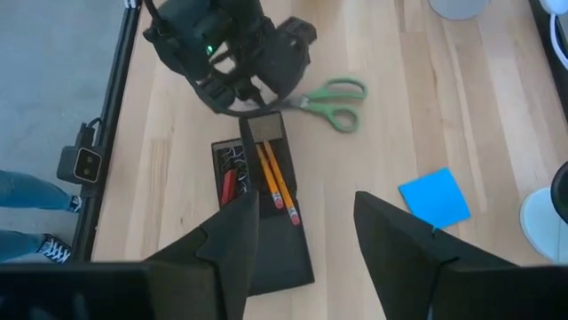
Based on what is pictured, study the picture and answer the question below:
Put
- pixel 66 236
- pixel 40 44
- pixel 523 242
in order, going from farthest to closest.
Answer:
pixel 40 44, pixel 66 236, pixel 523 242

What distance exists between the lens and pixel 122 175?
43.9 centimetres

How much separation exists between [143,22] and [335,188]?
0.46 meters

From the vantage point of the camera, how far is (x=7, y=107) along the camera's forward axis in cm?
143.2

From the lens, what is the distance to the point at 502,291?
0.04 meters

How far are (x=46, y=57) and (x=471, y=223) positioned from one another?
2.00 m

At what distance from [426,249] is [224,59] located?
0.32 m

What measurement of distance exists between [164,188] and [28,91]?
157.8 centimetres

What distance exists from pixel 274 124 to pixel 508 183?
0.35 metres

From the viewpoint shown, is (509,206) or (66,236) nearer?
(509,206)

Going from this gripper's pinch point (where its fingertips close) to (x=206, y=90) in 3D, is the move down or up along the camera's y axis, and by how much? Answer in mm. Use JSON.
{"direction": "up", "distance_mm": 106}

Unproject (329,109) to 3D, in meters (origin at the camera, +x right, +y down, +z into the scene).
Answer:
(0.074, -0.079, 0.457)

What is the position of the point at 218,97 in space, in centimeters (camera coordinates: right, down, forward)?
(-8.2, -7.9, 36.6)

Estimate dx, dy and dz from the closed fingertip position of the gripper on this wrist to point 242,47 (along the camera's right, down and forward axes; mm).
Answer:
(-59, -151, 232)

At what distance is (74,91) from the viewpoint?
1451 mm

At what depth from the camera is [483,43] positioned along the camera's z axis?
0.49 metres

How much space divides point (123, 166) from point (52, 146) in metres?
1.26

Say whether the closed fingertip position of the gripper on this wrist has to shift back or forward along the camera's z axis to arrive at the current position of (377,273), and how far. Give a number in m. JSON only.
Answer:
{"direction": "back", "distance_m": 0.022}

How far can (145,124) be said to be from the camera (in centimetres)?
46.5

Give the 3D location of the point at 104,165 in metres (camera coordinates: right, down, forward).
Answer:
(-0.275, 0.010, 0.437)

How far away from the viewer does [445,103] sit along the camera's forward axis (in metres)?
0.46

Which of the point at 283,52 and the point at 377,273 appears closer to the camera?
the point at 377,273

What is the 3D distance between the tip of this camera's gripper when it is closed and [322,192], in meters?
0.32

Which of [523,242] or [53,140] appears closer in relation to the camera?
[523,242]

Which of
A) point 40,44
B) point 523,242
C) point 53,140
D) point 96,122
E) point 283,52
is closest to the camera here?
point 283,52

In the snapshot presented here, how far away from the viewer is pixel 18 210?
127.6 centimetres

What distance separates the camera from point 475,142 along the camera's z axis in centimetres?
43.7
